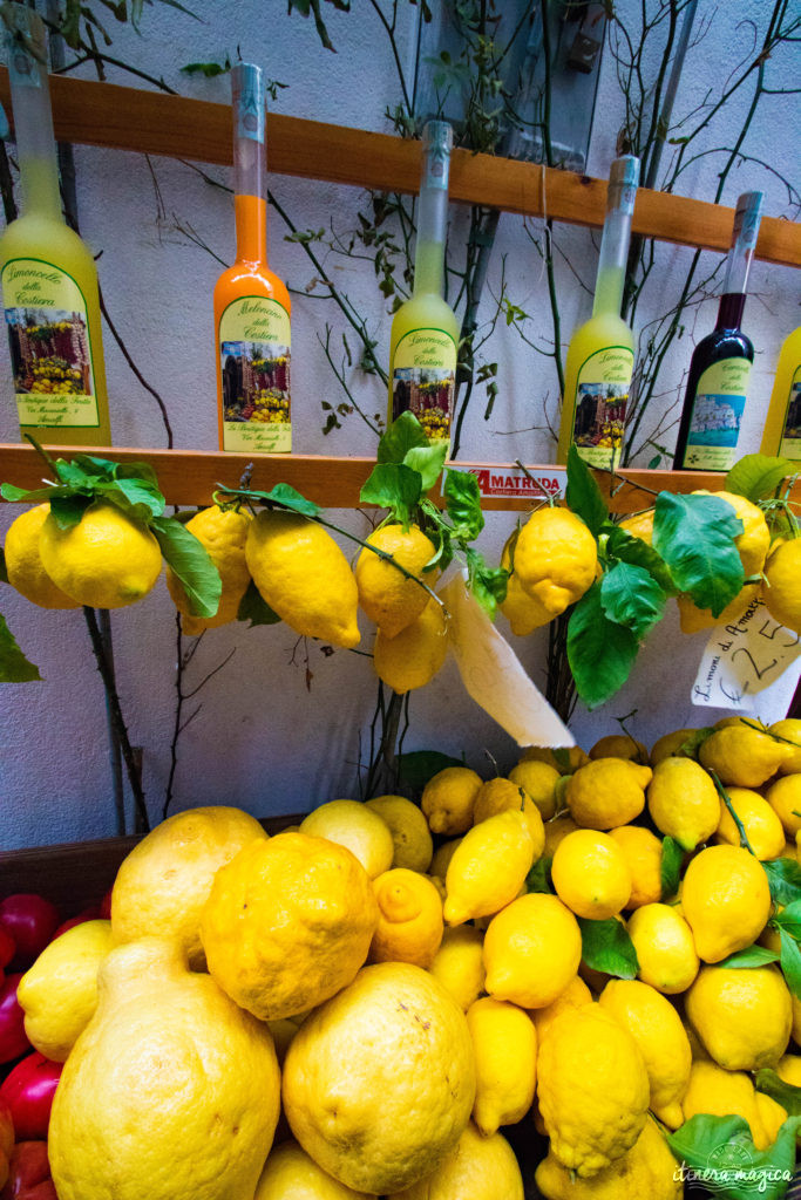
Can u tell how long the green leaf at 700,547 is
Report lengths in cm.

10 cm

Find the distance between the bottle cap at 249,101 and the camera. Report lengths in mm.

502 mm

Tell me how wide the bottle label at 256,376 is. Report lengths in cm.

5 cm

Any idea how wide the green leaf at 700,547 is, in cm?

7 cm

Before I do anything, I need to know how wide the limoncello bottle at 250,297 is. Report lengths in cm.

6 cm

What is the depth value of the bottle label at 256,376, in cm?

51 cm

